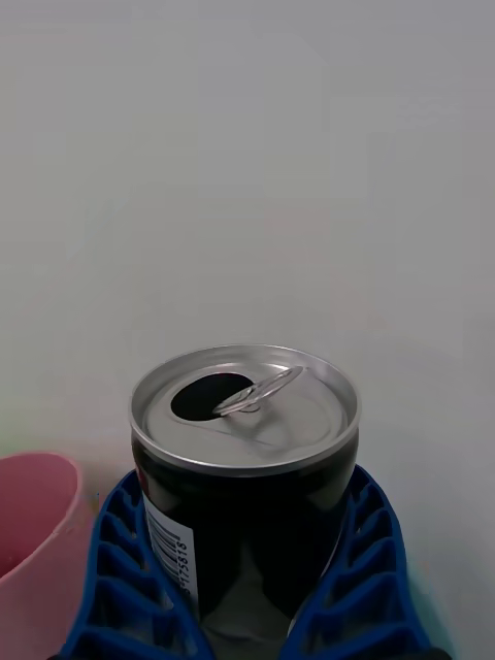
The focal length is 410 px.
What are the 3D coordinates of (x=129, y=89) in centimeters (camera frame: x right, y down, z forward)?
(-7.0, -15.1, 24.8)

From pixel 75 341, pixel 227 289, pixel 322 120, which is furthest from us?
pixel 75 341

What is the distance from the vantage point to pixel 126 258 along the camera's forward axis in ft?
0.928

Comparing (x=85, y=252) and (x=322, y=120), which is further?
(x=85, y=252)

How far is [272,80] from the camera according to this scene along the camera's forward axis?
219 millimetres

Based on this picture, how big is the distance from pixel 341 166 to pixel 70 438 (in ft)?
1.132

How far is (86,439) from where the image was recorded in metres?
0.386

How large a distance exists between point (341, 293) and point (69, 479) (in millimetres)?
287

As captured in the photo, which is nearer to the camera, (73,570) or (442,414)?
(442,414)

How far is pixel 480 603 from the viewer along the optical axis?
25.8 cm

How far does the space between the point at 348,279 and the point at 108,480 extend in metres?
0.297

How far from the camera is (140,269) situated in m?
0.281

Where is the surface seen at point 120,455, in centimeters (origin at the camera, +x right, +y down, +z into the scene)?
(-11.4, 11.3, 37.3)

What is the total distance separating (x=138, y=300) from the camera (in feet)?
0.953

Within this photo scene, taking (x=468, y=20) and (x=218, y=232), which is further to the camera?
(x=218, y=232)

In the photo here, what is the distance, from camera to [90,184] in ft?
0.904

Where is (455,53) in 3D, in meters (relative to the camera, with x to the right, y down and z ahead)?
(0.098, -0.129, 0.185)

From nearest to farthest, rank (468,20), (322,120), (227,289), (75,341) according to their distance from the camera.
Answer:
(468,20), (322,120), (227,289), (75,341)

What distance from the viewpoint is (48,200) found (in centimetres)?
29.3

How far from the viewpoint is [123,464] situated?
376mm

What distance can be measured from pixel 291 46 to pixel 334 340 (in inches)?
6.38

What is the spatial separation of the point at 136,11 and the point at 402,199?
18.7 cm

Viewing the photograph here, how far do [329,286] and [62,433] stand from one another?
0.307 meters
